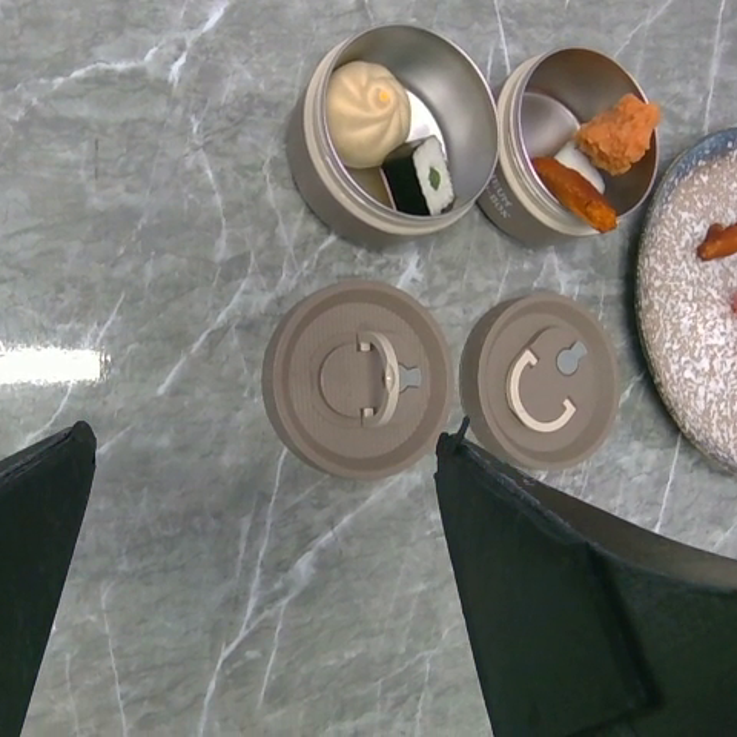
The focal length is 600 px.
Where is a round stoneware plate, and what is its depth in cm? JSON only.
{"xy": [723, 403], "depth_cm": 44.9}
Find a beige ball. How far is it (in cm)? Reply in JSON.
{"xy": [369, 108], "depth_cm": 32.9}
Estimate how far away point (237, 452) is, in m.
0.34
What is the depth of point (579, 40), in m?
0.43
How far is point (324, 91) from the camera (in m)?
0.31
